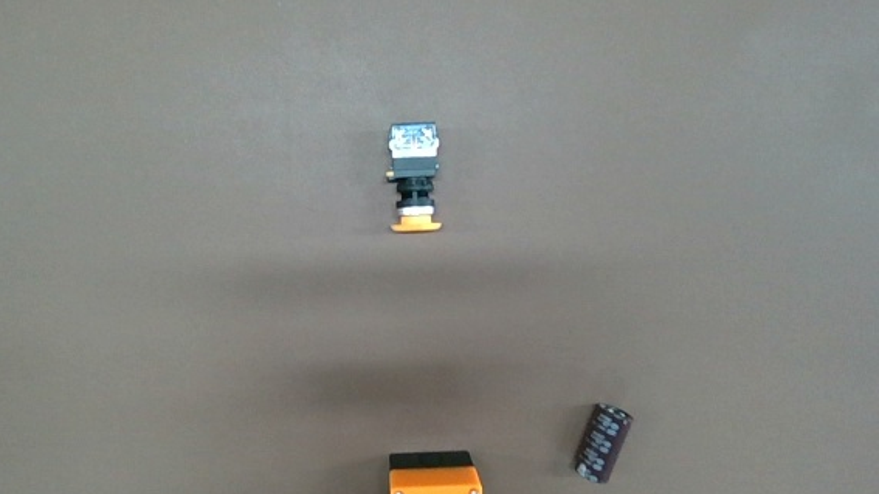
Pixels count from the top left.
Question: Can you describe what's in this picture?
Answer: A plain grey-brown surface holds a push-button switch with an orange cap and a dark printed cylinder, with an orange and black object partly in view at the bottom edge.

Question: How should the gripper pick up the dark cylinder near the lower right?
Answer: Grip it gently across its round sides, with the jaws turned to match its tilt, so it doesn't roll away.

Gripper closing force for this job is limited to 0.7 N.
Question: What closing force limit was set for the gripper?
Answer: 0.7 N

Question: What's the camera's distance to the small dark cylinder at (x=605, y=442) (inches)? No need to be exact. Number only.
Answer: 20

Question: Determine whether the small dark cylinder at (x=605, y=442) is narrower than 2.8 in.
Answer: yes

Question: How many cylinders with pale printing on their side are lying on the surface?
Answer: Just one

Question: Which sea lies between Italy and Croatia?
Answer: The Adriatic Sea lies between Italy and Croatia.

